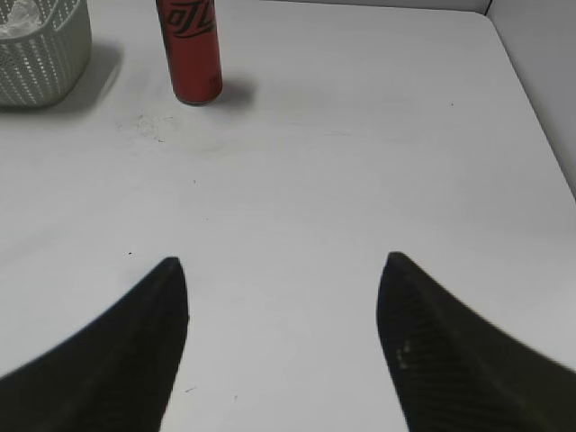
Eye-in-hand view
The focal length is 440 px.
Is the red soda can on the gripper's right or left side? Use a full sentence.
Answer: Relative to the end effector, the red soda can falls on the left.
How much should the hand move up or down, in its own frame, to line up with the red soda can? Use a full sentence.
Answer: In the tool frame, the up-or-down offset from the tool line to the red soda can is 53 mm up.
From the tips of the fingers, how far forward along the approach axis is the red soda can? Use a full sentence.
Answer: Looking down the gripper's axis, the fingertips are behind the red soda can by 332 mm.
